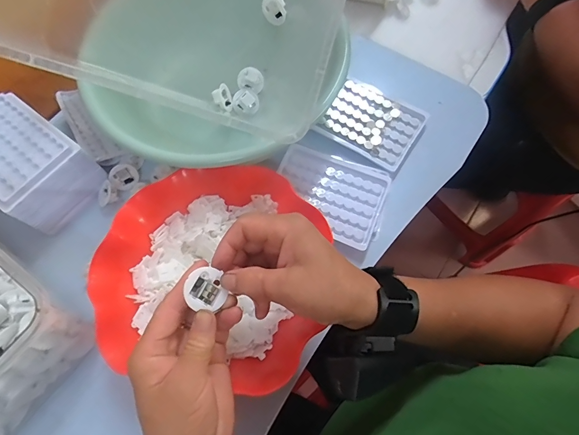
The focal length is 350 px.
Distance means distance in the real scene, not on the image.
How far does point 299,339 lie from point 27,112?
1.244ft

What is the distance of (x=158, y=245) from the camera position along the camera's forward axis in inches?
14.32

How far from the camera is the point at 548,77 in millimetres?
538

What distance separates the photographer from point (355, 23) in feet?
1.947

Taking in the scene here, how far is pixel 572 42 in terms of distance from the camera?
1.595 ft

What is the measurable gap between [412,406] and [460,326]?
0.250ft

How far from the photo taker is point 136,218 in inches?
13.95

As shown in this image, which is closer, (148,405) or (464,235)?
(148,405)

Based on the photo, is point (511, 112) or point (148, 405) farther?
point (511, 112)

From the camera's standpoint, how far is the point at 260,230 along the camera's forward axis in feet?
0.832

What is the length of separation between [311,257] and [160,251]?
191 mm

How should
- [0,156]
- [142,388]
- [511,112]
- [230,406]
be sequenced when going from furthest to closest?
1. [511,112]
2. [0,156]
3. [230,406]
4. [142,388]

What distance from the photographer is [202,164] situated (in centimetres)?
34.3

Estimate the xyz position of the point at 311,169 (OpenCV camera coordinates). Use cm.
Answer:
(2.6, -5.7, 41.7)

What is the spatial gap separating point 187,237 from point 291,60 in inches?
9.98

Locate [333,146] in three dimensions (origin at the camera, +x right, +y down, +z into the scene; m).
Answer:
(0.055, -0.089, 0.437)

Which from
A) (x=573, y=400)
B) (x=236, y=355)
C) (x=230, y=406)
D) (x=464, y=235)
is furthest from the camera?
(x=464, y=235)

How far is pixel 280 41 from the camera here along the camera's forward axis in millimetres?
434

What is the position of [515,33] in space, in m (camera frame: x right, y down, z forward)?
(0.355, -0.288, 0.550)

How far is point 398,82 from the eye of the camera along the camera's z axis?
484 mm

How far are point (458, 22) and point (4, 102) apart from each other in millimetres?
653

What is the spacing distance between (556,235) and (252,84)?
3.930 ft

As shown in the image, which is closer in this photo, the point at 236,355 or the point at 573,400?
the point at 573,400
